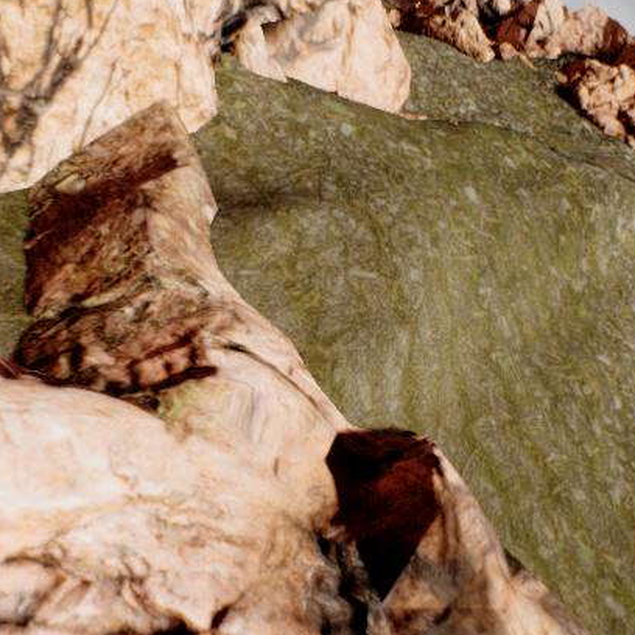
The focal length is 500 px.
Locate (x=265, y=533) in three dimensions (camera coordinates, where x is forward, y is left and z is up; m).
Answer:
(9.83, 0.97, -4.26)

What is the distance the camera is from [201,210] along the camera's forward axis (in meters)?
16.0

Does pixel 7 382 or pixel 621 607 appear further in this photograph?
pixel 621 607

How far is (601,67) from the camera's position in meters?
60.6

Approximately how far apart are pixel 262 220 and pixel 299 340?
4473 millimetres

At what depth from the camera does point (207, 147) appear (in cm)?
2008

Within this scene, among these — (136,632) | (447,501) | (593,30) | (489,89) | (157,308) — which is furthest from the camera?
(593,30)

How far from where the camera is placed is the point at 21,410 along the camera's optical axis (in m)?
7.86

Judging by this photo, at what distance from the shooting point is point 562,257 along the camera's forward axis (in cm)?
2839

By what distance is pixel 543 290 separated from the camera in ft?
85.1

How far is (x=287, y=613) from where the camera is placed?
27.2ft

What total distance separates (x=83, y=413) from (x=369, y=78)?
27.4 meters

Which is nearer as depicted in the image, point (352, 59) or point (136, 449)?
point (136, 449)

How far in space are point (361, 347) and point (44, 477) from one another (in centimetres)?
978

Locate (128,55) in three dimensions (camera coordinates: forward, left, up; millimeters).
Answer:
(16756, 5649, 8023)

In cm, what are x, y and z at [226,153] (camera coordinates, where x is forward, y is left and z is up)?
(2018, 332, 625)

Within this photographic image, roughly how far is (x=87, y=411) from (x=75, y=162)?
34.5 feet

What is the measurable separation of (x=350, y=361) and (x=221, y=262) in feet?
16.0

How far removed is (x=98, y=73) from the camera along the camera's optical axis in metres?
16.2

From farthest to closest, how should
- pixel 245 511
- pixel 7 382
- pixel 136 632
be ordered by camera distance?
1. pixel 245 511
2. pixel 7 382
3. pixel 136 632

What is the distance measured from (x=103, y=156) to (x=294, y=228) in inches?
244

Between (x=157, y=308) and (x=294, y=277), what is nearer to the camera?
(x=157, y=308)

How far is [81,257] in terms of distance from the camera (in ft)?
43.8
